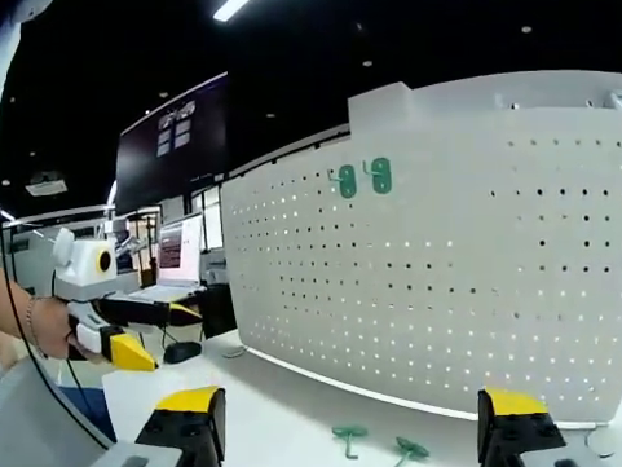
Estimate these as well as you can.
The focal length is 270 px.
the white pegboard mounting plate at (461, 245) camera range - 26cm
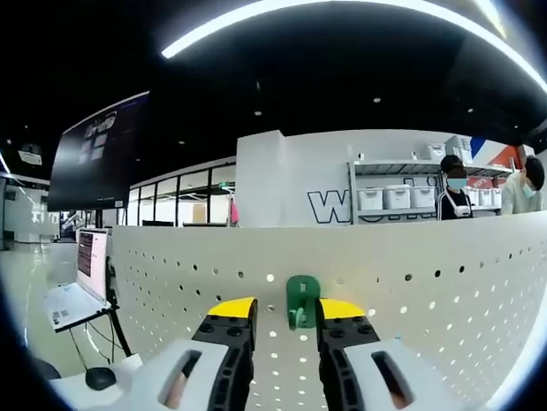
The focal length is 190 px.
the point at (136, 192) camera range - 465cm
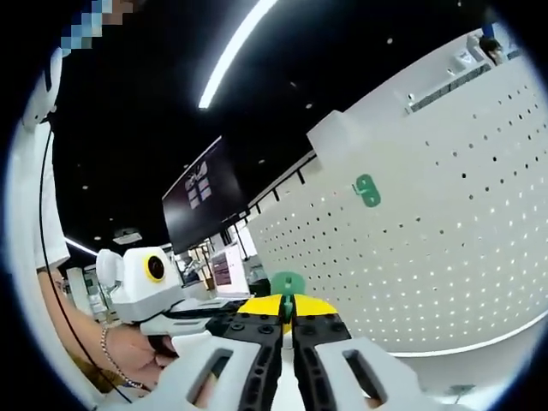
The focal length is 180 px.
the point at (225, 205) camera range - 66cm
